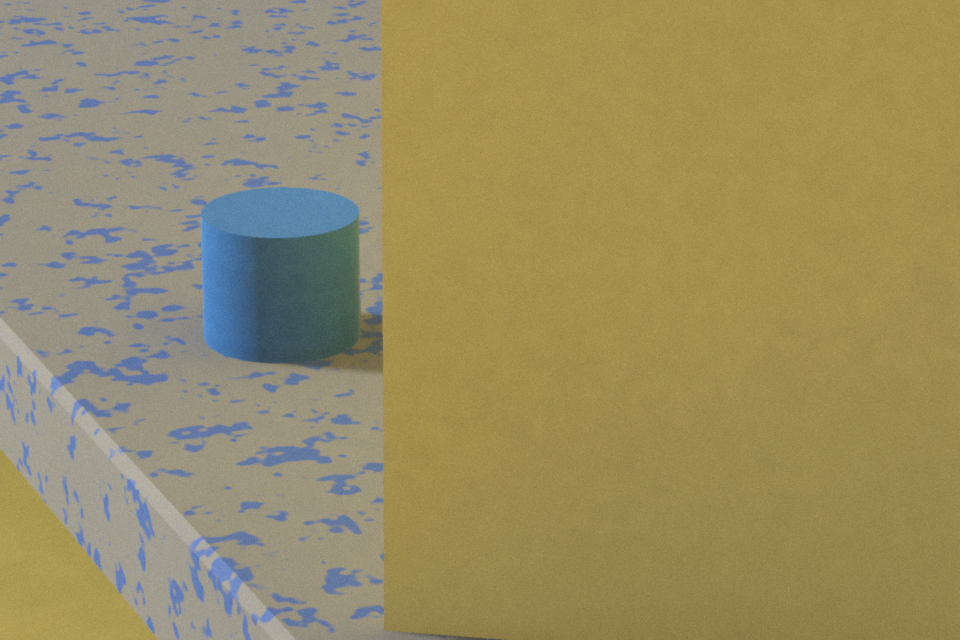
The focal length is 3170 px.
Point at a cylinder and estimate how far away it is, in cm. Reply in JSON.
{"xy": [281, 274], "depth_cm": 61.8}
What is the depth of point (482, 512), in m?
0.50
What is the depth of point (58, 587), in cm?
259.4
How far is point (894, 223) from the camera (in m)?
0.48
